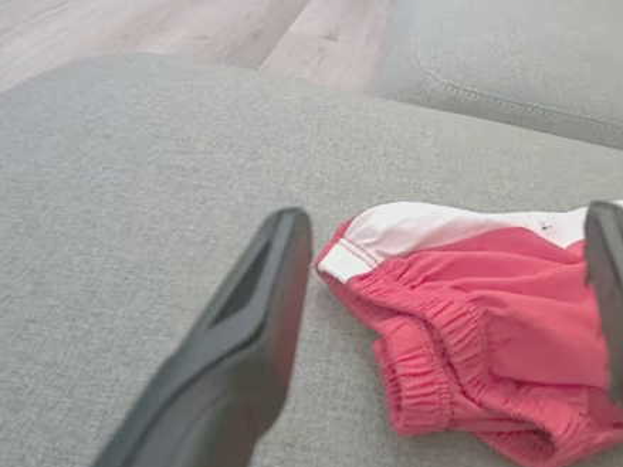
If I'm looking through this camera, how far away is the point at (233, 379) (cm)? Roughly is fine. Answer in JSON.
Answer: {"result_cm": 8}
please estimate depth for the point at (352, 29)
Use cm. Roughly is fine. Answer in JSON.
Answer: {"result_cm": 172}
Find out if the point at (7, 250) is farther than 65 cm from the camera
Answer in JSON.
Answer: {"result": false}
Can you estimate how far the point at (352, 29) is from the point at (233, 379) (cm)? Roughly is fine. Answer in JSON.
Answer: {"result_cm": 173}
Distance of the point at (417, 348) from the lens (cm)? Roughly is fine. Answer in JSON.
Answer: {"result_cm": 25}
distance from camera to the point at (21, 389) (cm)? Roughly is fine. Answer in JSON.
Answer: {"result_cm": 27}
